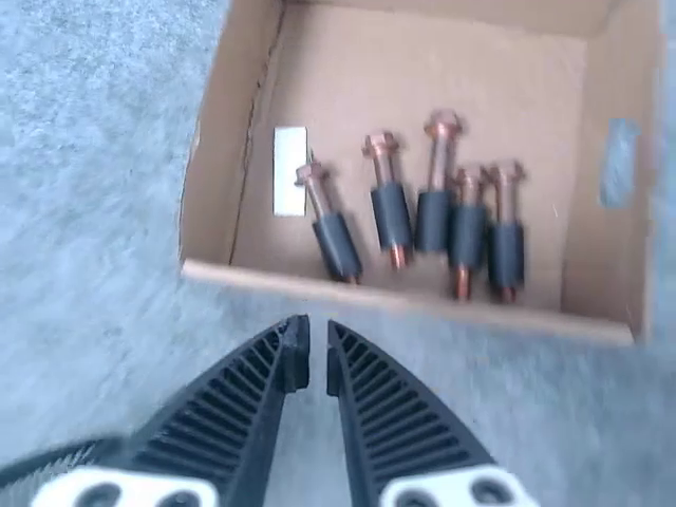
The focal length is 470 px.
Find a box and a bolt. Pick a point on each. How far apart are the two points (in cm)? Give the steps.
Box: at (539, 73), depth: about 27.7 cm
Bolt: at (442, 127), depth: about 26.2 cm
Offset across the image: about 6.9 cm
Depth offset = 27.7 - 26.2 = 1.5 cm
Straight-line distance = sqrt(offset across the image^2 + depth offset^2) = sqrt(6.9^2 + 1.5^2) = 7.1 cm
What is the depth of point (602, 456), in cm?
24.5
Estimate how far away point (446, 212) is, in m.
0.249
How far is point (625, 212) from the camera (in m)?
0.220
